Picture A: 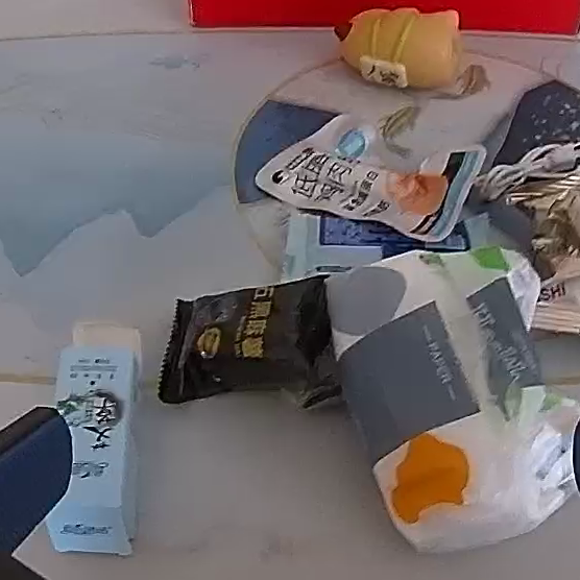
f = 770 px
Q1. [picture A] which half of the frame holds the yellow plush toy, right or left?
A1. right

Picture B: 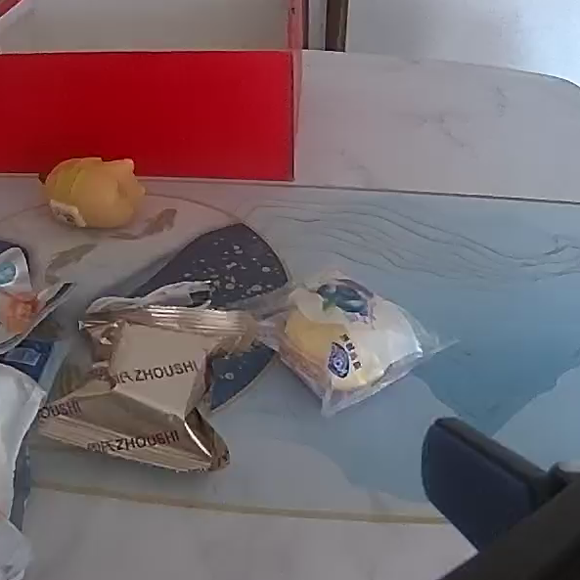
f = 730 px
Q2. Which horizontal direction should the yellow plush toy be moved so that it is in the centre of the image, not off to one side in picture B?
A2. right

